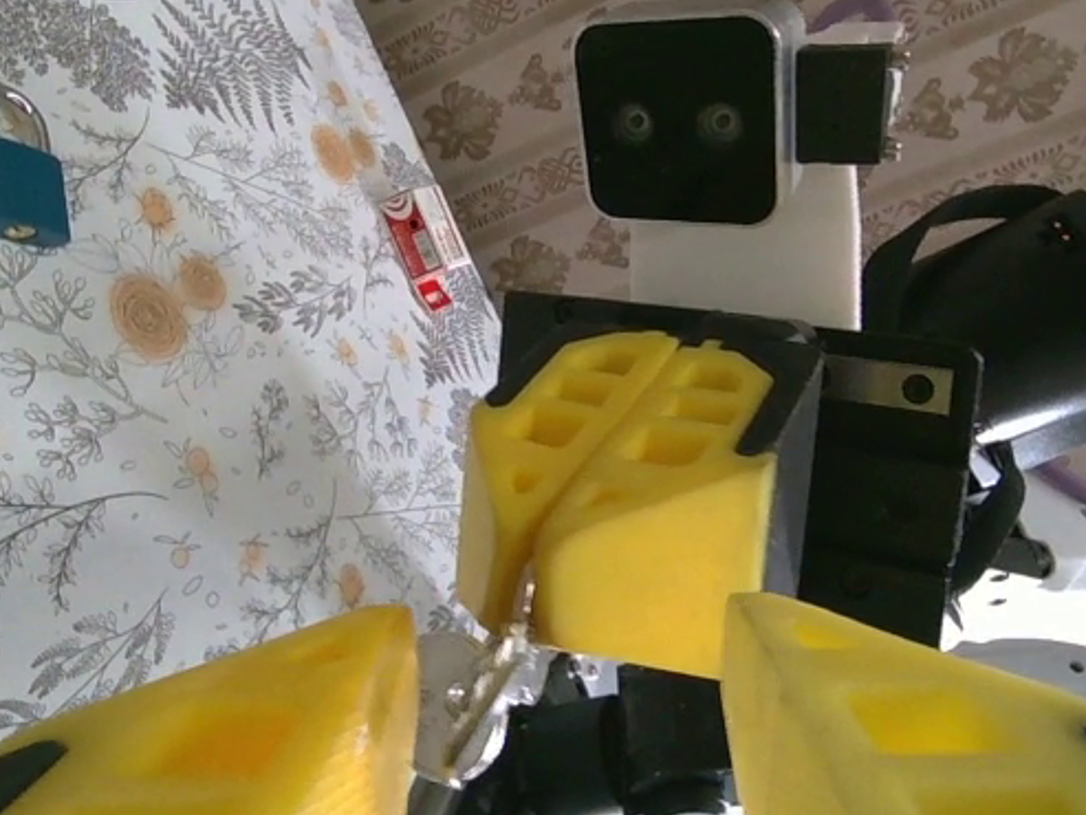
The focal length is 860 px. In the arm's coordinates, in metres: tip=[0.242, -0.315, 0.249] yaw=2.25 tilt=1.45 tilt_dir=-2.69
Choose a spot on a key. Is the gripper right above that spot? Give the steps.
Key: at (481, 692)
Spot straight below the gripper: left of the picture
Error right in the picture ≈ 0.009 m
Error up in the picture ≈ 0.002 m
Picture right, in the arm's axes = (cos(yaw), sin(yaw)) = (cos(2.25), sin(2.25)) = (-0.628, 0.778)
Picture up, in the arm's axes = (-sin(yaw), cos(yaw)) = (-0.778, -0.628)
Move = error right × picture right + error up × picture up = 0.009 × (-0.628, 0.778) + 0.002 × (-0.778, -0.628) = (-0.007, 0.006) m
Target = tip + move = (0.242, -0.315) + (-0.007, 0.006) = (0.235, -0.309) m
Distance to move = √((-0.007)² + 0.006²) = 0.009 m
Lined up (within 0.02 m)? 0.009 < 0.02, so yes
